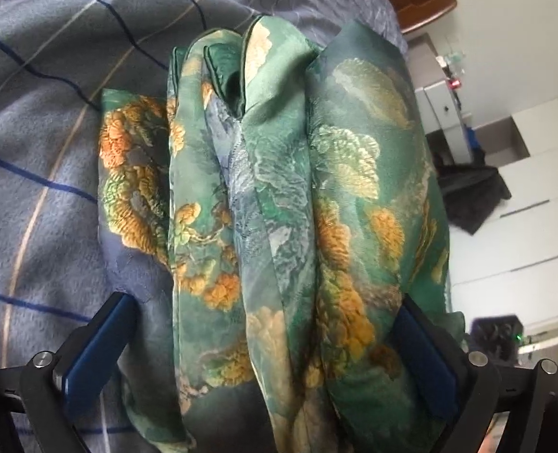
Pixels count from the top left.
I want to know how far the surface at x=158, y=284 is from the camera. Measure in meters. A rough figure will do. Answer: approximately 0.10 m
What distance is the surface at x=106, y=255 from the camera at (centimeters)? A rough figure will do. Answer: approximately 10 cm
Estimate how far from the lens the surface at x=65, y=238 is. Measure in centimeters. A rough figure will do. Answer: approximately 10 cm
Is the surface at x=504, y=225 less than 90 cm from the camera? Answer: no
